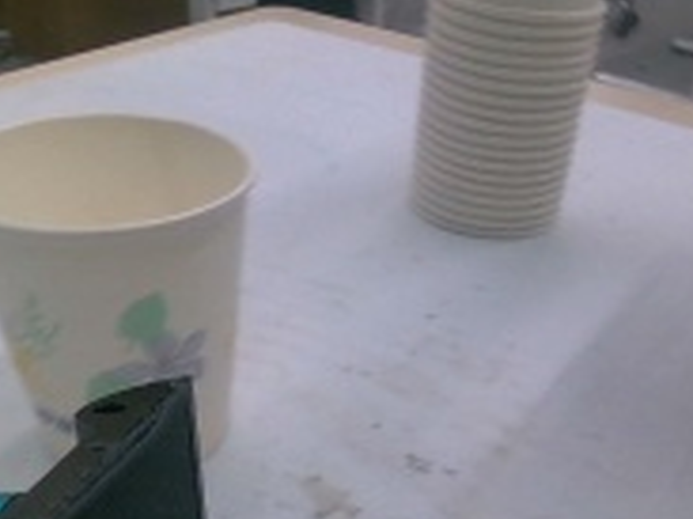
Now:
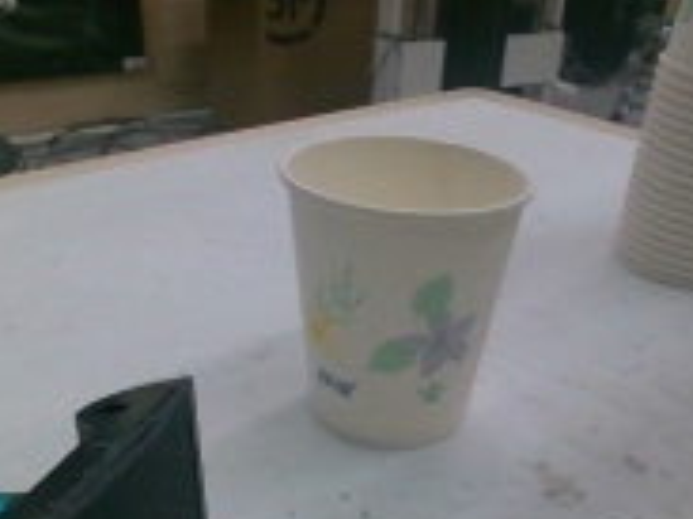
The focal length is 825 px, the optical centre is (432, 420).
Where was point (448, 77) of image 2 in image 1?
out of view
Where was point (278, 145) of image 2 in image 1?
[28, 100]
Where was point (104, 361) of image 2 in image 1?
out of view
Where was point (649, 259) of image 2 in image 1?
[444, 209]
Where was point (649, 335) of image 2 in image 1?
[443, 300]
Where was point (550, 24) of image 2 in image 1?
out of view
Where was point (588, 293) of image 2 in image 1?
[379, 255]
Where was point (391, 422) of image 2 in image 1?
hidden
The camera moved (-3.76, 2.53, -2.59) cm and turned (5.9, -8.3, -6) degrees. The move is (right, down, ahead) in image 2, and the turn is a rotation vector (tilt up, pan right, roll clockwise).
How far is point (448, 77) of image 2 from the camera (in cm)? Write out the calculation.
Match in image 1: out of view, so can't triangulate
Depth ≈ 147.7 cm
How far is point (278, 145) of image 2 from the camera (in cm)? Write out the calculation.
Match in image 1: (28, 100)
Lens distortion: small
Without the rotation = (28, 100) rotated by (-5.9, 8.3, 6) degrees = (206, 178)
Parallax in x = 206 − 278 = -72 px
Pixels from centre = 206 − 432 = -226 px
Depth = (focal length × move right − pixels from centre × move ahead) ÷ parallax = (825 × (-3.76) − (-226) × (-2.59)) ÷ (-72) = (-3102 − 585.34) ÷ (-72) = -3687.34 ÷ (-72) = 51.2 cm
